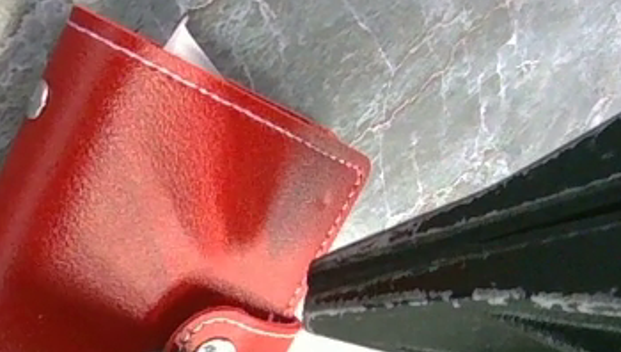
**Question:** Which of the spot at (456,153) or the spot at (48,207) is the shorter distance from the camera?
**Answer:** the spot at (48,207)

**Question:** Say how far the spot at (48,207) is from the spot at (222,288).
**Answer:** approximately 1.7in

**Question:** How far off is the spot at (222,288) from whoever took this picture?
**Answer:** approximately 5.9in

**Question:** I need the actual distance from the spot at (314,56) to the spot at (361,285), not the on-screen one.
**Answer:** approximately 2.2in

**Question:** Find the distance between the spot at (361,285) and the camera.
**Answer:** approximately 5.2in

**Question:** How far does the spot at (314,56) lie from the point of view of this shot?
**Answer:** approximately 6.6in

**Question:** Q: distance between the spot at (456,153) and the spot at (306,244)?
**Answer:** approximately 2.8in

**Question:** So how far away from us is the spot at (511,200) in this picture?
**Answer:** approximately 4.8in

